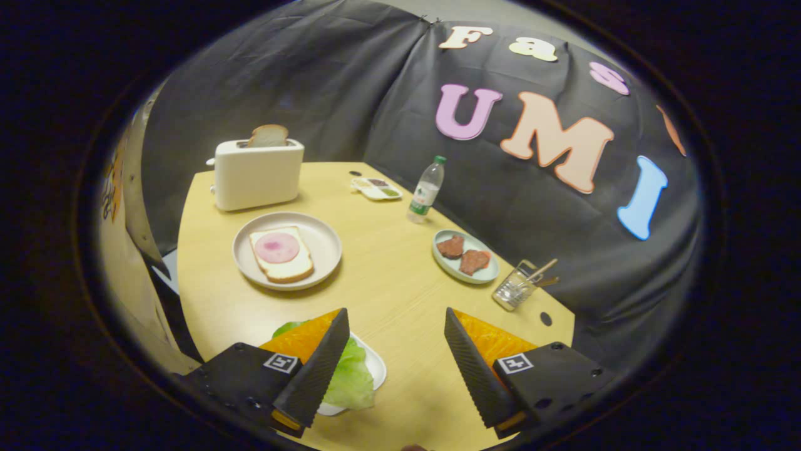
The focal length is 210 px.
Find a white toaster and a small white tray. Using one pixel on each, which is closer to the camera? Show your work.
White toaster: at (256, 174), depth ≈ 34.3 cm
Small white tray: at (375, 188), depth ≈ 69.5 cm
Comparison: 34.3 < 69.5
Answer: white toaster
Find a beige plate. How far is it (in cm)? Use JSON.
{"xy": [319, 235], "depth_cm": 40.8}
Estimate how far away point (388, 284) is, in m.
0.39
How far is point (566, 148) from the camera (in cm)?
46.0
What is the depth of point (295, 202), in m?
0.50
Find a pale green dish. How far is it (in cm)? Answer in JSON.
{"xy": [482, 274], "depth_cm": 50.2}
